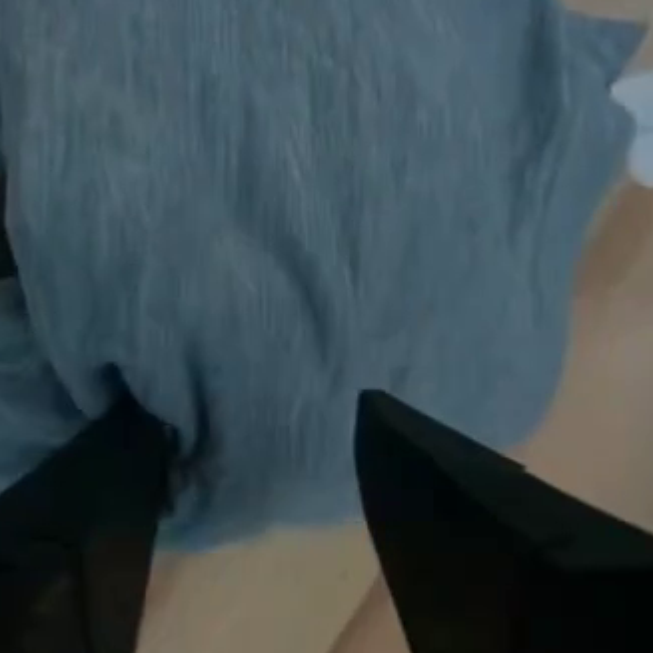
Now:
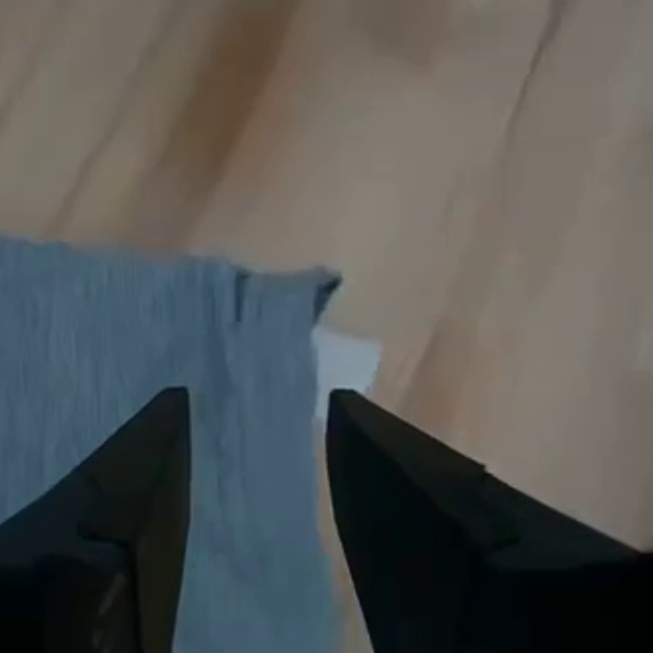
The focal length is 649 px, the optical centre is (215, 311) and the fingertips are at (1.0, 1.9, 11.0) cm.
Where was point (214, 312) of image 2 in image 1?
[538, 34]
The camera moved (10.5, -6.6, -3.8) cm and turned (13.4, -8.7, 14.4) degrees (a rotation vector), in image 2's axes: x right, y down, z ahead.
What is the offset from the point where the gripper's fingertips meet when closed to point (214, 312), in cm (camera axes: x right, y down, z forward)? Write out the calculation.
In image 1: (538, 34)
Lens distortion: small
Corrected for the turn = (538, 34) rotated by (-13.4, 8.7, -14.4) degrees = (573, 103)
Shift in x = 573 - 214 = 359 px
Pixels from centre = 573 - 215 = 358 px
Depth = (focal length · move right - pixels from centre · move ahead) / shift = (649 · 10.5 - 358 · (-3.8)) / 359 = (6814.5 - (-1360.4)) / 359 = 8174.9 / 359 = 22.8 cm
Right of the camera = (x - centre x) · depth / focal length = (214 - 215) · 22.8 / 649 = 0.0 cm
Down from the camera = (y - centre y) · depth / focal length = (312 - 311) · 22.8 / 649 = 0.0 cm
From the fingertips = (right, down, depth) - fingertips = (0.0, 0.0, 22.8) - (1.0, 1.9, 11.0) = (-1.0, -1.9, 11.8) cm
Would the fingertips close on that exact spot? no
